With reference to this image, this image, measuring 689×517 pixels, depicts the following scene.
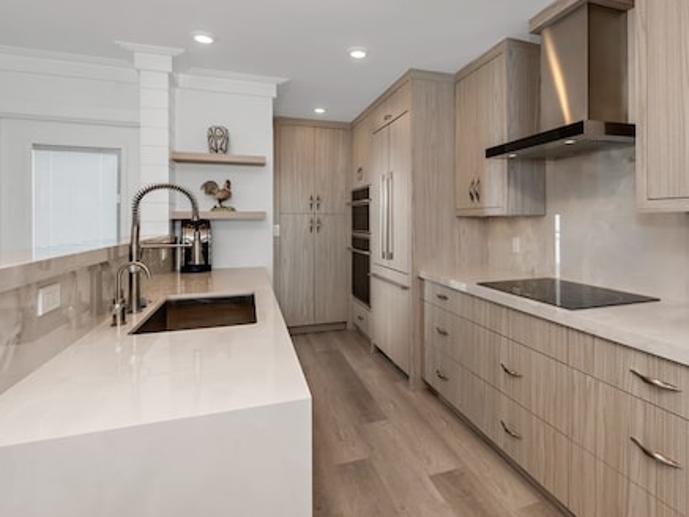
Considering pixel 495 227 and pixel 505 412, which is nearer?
pixel 505 412

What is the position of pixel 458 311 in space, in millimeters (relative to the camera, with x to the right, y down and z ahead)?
(710, 321, 2604)

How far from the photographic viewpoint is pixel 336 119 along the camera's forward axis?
4638mm

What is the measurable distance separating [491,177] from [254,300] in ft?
5.33

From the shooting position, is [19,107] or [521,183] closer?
[521,183]

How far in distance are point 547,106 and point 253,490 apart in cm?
213

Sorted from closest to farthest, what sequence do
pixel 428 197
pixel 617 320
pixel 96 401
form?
pixel 96 401, pixel 617 320, pixel 428 197

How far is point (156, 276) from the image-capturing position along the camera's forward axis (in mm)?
3188

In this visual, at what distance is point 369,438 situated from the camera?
2.54 meters

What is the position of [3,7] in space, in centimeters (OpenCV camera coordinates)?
(-176, -133, 245)

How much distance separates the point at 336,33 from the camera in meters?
2.49

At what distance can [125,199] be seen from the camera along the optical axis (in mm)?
3568

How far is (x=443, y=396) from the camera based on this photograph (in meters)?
2.83

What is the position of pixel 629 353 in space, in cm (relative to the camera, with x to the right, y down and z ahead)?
(97, 32, 136)

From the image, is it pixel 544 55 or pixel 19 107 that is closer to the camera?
pixel 544 55

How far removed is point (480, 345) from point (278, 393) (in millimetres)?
1614

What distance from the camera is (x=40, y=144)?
3377 mm

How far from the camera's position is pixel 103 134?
347 centimetres

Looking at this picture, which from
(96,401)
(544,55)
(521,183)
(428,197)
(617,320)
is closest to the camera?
(96,401)

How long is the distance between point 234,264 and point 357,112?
6.40ft

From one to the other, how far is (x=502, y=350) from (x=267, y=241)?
2.21 meters

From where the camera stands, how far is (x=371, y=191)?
403cm

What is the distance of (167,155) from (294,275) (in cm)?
193
